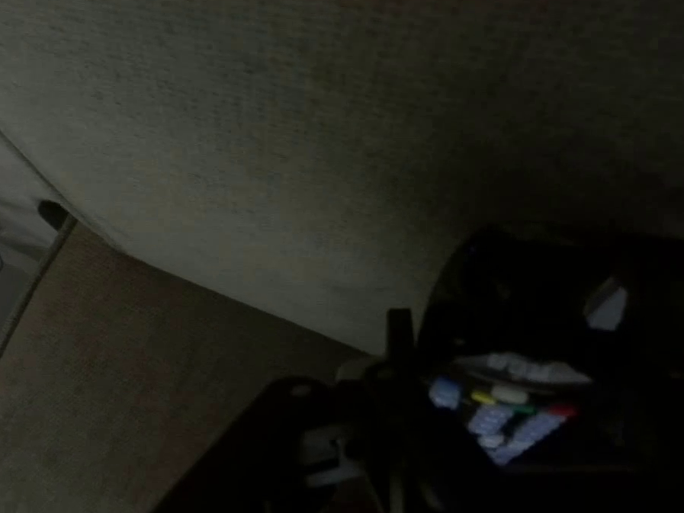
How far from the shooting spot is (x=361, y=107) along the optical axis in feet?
0.498

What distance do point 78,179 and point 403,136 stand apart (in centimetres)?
22.0

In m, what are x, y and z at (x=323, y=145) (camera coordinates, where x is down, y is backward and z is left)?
(-0.034, -0.176, 0.005)

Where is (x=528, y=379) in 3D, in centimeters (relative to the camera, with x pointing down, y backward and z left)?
(3.4, -15.1, -5.2)

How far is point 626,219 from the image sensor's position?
0.144 meters

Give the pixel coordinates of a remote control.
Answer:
(512,422)

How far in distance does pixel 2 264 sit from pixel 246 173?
9.960ft

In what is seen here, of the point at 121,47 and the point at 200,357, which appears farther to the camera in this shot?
the point at 200,357

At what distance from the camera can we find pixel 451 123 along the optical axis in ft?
0.464

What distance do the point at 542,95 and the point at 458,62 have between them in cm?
2.0

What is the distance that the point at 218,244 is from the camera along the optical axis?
0.312m

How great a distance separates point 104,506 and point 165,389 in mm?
98

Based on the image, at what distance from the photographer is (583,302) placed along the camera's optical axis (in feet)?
0.497

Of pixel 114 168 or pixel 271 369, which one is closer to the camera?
pixel 114 168

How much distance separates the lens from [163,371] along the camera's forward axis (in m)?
0.462

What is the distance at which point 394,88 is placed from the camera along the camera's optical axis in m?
0.139

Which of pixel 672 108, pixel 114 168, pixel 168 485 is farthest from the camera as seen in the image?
pixel 168 485

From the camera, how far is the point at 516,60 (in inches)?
4.54
